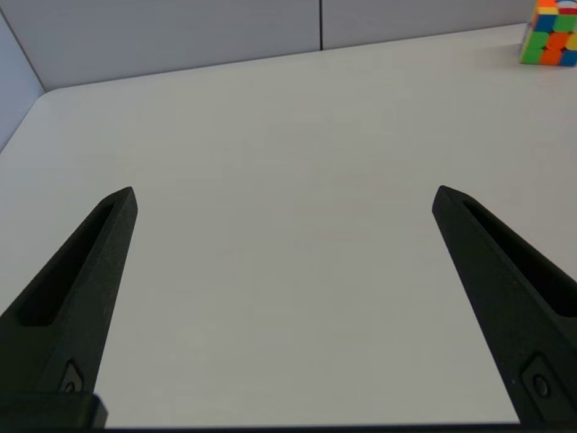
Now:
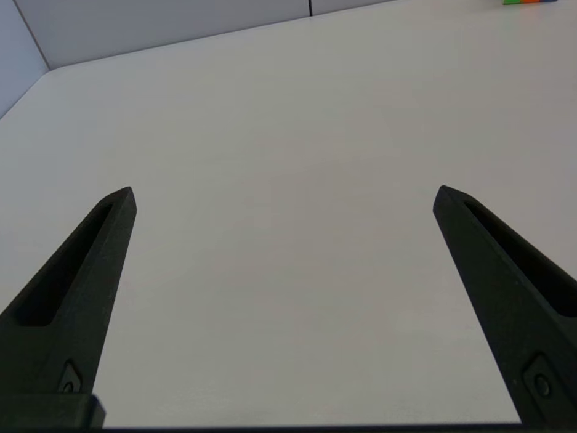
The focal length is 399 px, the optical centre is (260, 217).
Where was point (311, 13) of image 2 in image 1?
[321, 48]
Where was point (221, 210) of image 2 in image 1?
[237, 323]
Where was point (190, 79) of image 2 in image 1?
[198, 126]
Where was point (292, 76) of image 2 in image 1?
[304, 137]
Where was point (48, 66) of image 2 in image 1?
[45, 88]
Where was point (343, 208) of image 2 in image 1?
[359, 335]
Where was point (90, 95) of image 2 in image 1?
[92, 135]
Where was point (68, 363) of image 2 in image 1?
on the gripper
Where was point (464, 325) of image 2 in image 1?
out of view
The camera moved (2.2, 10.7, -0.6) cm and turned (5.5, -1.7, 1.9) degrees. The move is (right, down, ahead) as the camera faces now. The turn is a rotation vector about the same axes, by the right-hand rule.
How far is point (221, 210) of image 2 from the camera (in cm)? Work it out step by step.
In image 1: (237, 323)
Lens distortion: small
Without the rotation = (237, 323) rotated by (-5.5, 1.7, -1.9) degrees = (253, 366)
Parallax in y = 366 − 210 = 156 px
Pixels from centre = 366 − 217 = 149 px
Depth = (focal length × move down − pixels from centre × move ahead) ÷ parallax = (399 × 10.7 − 149 × (-0.6)) ÷ 156 = (4269.3 − (-89.4)) ÷ 156 = 4358.7 ÷ 156 = 27.9 cm
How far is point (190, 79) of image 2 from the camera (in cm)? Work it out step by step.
In image 1: (198, 126)
Lens distortion: small
Without the rotation = (198, 126) rotated by (-5.5, 1.7, -1.9) degrees = (209, 168)
Parallax in y = 168 − 79 = 89 px
Pixels from centre = 168 − 217 = -49 px
Depth = (focal length × move down − pixels from centre × move ahead) ÷ parallax = (399 × 10.7 − (-49) × (-0.6)) ÷ 89 = (4269.3 − 29.4) ÷ 89 = 4239.9 ÷ 89 = 47.6 cm
